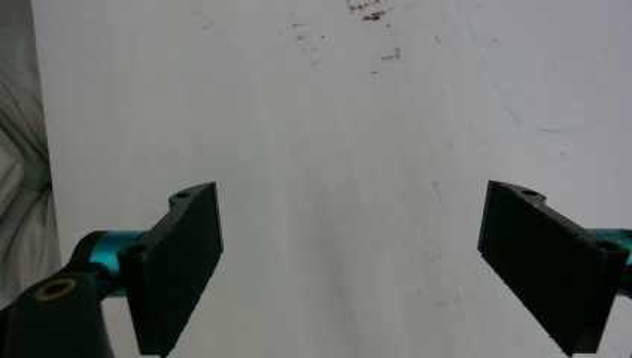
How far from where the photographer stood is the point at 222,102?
220 mm

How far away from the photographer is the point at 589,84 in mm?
217

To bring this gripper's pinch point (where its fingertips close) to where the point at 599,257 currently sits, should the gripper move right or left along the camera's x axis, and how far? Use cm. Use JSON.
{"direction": "right", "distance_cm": 4.5}

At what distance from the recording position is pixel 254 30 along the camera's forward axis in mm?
230

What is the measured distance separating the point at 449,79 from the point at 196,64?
175mm

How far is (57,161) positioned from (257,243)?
5.71 inches

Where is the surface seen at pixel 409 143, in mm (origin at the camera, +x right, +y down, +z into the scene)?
(61, -22, 211)

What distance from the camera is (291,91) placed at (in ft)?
0.72

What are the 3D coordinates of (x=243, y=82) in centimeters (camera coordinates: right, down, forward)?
(-4.9, -6.6, 22.2)

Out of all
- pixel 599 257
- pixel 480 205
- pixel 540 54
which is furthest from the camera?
pixel 540 54

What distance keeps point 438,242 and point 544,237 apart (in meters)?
0.13

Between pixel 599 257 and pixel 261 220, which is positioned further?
pixel 261 220

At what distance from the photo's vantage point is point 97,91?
224 millimetres

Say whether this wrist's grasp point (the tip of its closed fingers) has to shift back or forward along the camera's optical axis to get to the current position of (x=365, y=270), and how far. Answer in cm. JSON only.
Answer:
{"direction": "forward", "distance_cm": 8.3}

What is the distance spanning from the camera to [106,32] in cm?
23.3

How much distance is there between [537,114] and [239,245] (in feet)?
0.69

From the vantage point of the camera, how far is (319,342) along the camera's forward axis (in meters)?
0.19

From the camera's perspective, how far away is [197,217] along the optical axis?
88 mm

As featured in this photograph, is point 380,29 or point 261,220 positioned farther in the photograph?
point 380,29

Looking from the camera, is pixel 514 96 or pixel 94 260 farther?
pixel 514 96

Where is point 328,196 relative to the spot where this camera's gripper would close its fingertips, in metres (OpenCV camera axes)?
(-0.001, 0.005, 0.093)

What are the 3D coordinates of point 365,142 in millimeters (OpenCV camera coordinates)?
(33, -24, 211)

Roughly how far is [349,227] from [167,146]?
130 mm

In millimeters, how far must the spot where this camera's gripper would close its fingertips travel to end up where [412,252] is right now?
105

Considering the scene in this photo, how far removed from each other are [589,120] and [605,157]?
26 mm

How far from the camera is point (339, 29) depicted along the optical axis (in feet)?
0.75

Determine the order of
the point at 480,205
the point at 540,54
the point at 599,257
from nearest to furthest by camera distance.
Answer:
the point at 599,257 < the point at 480,205 < the point at 540,54
